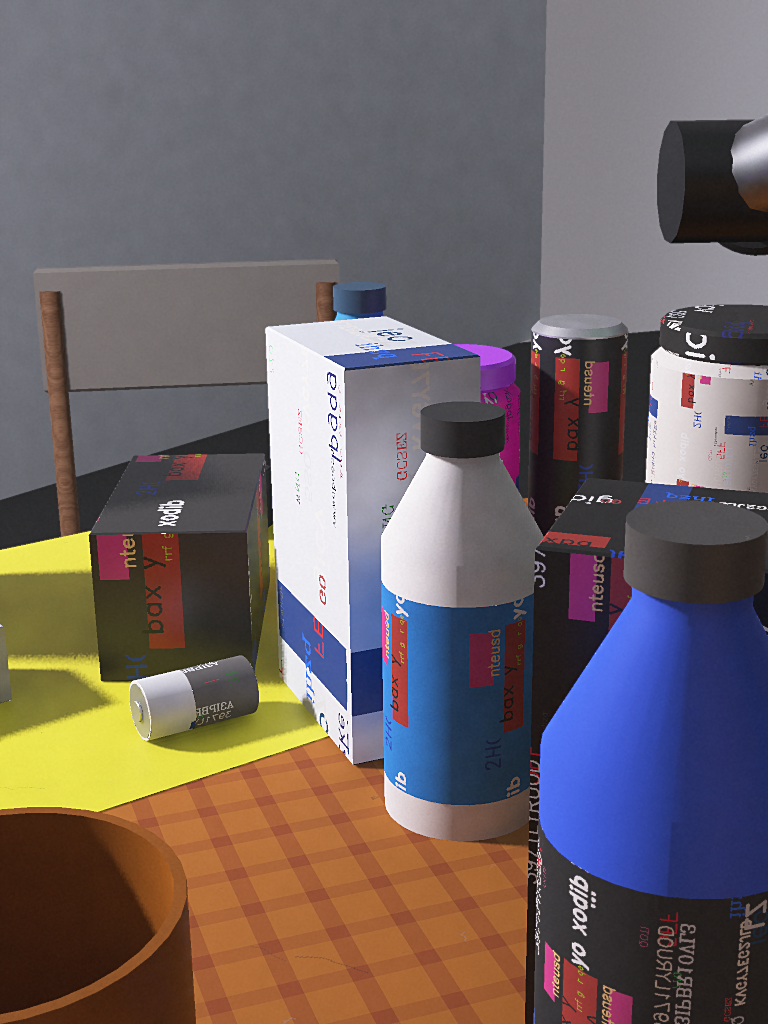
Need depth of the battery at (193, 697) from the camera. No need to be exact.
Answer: 0.59 meters
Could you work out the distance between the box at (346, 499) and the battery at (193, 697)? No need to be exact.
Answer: 0.12 meters
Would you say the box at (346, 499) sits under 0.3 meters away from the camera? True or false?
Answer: false
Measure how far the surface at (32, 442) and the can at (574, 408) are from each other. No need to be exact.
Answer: 3.22 meters
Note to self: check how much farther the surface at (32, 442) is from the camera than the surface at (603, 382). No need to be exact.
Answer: 3.04 meters
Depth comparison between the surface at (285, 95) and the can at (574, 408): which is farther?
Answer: the surface at (285, 95)
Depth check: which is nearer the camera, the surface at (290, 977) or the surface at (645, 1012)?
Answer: the surface at (645, 1012)
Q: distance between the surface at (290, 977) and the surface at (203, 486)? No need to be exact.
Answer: 0.30 meters
